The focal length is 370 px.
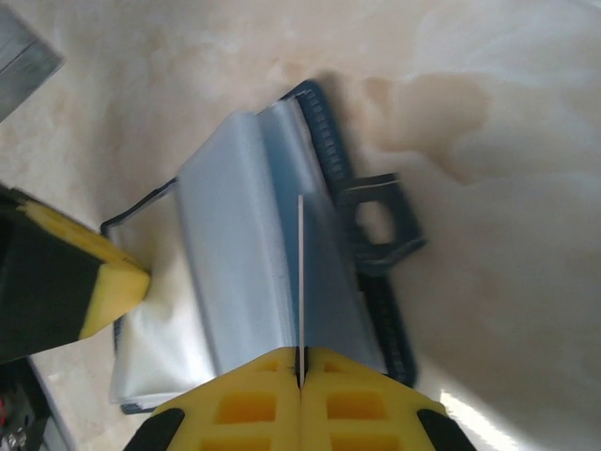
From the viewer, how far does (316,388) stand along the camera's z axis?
0.070 metres

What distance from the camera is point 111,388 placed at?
217 mm

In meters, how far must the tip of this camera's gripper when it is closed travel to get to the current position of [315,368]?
0.016

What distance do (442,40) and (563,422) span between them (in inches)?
4.16

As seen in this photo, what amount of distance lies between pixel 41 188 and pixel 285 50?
23.7 centimetres

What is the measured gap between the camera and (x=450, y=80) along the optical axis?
104 mm

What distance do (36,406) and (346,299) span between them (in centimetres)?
29.3

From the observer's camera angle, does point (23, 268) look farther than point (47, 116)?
No

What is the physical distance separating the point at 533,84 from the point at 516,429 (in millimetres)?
90

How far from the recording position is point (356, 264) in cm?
12.0

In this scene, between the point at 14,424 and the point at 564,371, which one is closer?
the point at 564,371

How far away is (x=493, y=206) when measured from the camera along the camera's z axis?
9.9 centimetres

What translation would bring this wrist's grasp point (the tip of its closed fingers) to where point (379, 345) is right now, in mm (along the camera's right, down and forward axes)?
(24, 1, 23)

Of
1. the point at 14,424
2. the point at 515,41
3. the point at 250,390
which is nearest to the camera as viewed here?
the point at 250,390

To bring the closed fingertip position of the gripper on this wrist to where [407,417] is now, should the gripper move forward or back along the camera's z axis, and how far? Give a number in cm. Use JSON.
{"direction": "back", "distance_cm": 3.3}

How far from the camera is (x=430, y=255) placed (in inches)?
4.28

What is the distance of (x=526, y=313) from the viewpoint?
0.095m

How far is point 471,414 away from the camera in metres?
0.103

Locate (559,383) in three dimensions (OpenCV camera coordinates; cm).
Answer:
(6.4, 3.8, 9.1)

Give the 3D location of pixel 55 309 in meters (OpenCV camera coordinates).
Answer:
(-0.098, 0.032, 0.146)

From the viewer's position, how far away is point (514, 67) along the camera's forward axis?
0.095 metres

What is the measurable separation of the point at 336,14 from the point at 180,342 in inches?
6.07

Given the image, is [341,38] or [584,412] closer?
[584,412]

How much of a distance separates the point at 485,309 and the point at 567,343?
0.019 meters

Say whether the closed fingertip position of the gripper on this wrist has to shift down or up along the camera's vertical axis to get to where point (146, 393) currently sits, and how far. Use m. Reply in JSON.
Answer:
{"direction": "down", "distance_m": 0.052}

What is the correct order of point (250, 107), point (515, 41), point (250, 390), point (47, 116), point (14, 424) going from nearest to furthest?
1. point (250, 390)
2. point (515, 41)
3. point (250, 107)
4. point (47, 116)
5. point (14, 424)

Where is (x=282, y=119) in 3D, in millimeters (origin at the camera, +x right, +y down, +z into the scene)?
(-7, -39, 130)
